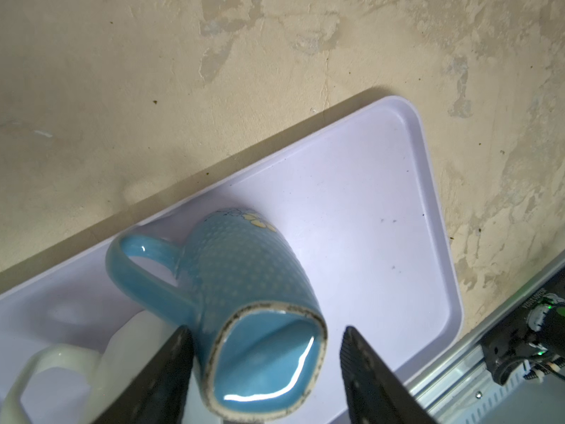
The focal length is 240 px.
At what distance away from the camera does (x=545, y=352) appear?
33.2 centimetres

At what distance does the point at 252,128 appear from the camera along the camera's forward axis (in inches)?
7.07

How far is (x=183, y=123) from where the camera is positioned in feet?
0.537

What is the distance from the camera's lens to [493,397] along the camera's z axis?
342mm

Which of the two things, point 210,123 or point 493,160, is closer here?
point 210,123

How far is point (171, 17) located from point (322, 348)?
199 mm

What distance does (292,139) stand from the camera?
0.192 m

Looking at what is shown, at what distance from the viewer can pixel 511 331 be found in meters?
0.322

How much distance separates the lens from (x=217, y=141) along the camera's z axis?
0.173 m

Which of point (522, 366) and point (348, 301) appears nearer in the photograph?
point (348, 301)

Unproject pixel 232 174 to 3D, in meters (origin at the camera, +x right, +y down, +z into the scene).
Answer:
(-0.038, -0.027, 0.178)

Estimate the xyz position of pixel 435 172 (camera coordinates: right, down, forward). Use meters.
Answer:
(0.155, -0.038, 0.248)

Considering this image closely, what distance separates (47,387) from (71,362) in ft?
0.100

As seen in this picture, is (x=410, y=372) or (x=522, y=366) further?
(x=522, y=366)

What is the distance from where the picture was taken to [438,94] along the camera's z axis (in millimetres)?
233

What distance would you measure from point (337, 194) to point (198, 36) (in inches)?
6.04

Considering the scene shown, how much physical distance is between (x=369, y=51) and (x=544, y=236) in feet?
1.084
